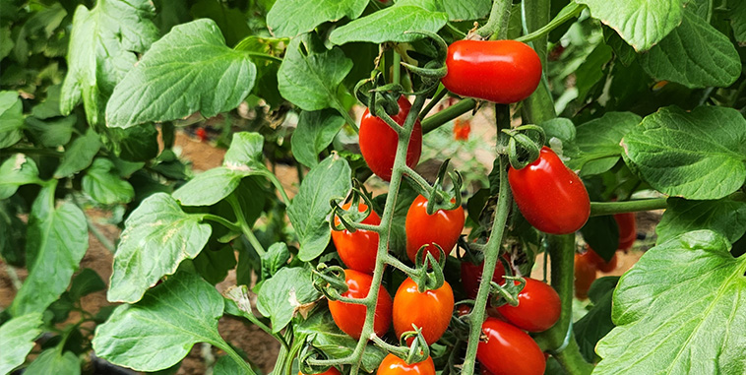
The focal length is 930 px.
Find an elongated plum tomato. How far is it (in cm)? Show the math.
Position in the image: (492, 70)
Edge pixels: (446, 65), (540, 73)
Apparent span = sqrt((540 - 446)**2 + (73 - 65)**2) = 94 px
Real span ~ 3.8 cm
Distance from the camera = focal length * real span / apparent span = 930 * 3.8 / 94 = 37.6 cm
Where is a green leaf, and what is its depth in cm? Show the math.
Position in the image: (183, 78)
Edge pixels: (106, 109), (246, 54)
Apparent span = sqrt((246 - 106)**2 + (109 - 54)**2) = 150 px
Real span ~ 7.5 cm
Distance from the camera = focal length * real span / apparent span = 930 * 7.5 / 150 = 46.5 cm
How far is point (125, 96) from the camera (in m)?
0.456
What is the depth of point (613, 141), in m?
0.456
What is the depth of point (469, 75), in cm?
37.2
